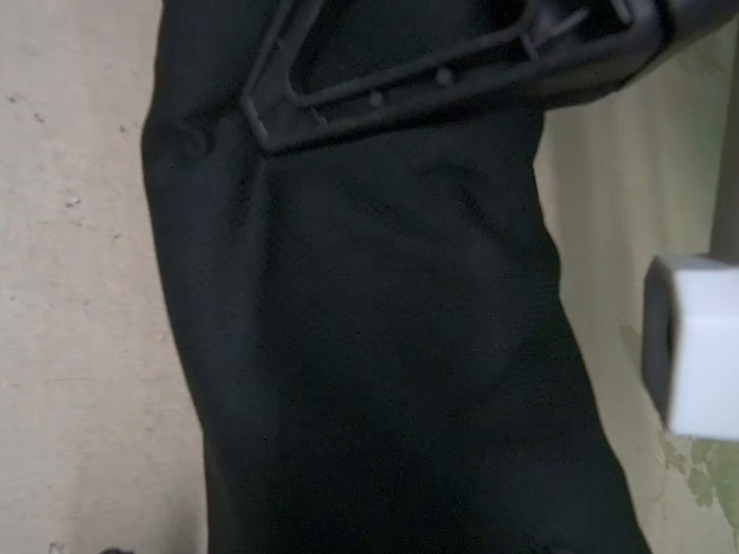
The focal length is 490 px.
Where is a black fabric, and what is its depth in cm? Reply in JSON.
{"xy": [409, 455], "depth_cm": 10.7}
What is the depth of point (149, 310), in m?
0.14
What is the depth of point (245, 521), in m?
0.12
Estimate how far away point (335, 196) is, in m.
0.11
